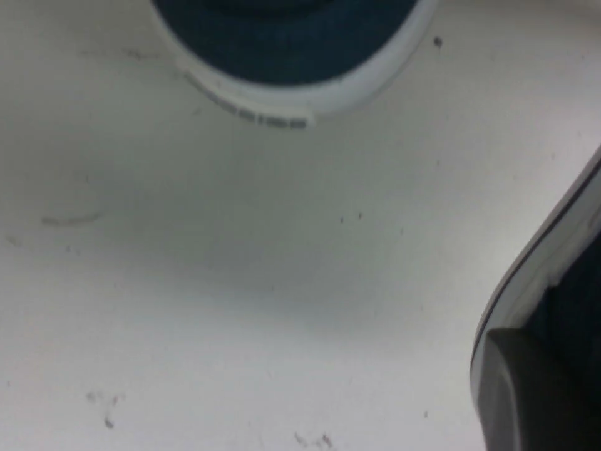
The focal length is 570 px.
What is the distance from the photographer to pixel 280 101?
8.94 inches

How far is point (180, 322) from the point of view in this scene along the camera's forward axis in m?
0.229

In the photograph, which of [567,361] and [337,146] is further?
[337,146]

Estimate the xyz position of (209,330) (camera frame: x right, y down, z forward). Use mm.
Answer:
(-37, 42, 228)

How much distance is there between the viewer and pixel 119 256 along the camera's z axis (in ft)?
0.762

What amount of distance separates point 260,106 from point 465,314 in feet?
0.376

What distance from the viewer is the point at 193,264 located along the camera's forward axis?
0.229m

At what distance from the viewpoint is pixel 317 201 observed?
0.225m

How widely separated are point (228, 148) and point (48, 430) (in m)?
0.138

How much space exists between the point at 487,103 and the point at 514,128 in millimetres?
14

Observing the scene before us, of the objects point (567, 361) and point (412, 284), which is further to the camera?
point (412, 284)

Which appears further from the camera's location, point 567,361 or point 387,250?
point 387,250

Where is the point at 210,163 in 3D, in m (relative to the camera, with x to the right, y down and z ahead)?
(-0.037, -0.025, 0.230)

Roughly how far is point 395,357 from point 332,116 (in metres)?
0.098

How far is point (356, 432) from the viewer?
22.1 centimetres

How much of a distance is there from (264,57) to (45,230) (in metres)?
0.115

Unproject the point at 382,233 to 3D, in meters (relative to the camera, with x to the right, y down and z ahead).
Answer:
(0.032, 0.003, 0.222)

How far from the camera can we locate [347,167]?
0.736 feet

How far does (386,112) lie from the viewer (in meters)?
0.224

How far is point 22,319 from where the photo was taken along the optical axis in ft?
0.773

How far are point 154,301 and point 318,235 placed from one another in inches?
2.84
